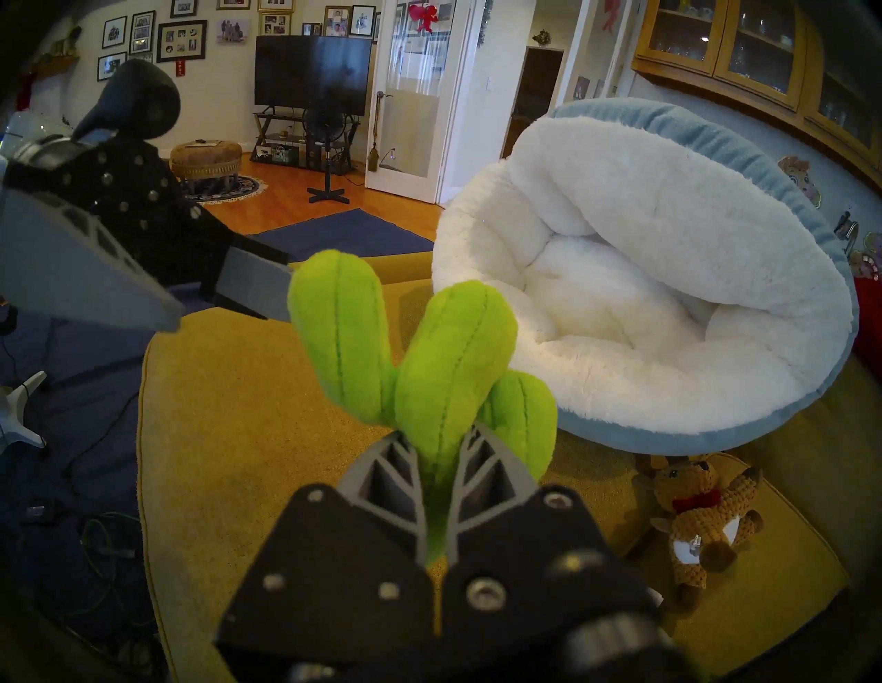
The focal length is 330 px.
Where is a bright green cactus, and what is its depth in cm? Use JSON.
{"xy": [454, 380], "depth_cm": 10.0}
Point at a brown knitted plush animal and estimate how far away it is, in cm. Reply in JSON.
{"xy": [715, 520], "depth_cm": 25.9}
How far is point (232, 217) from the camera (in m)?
2.435
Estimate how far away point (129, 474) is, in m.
0.836
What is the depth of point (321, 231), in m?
2.378
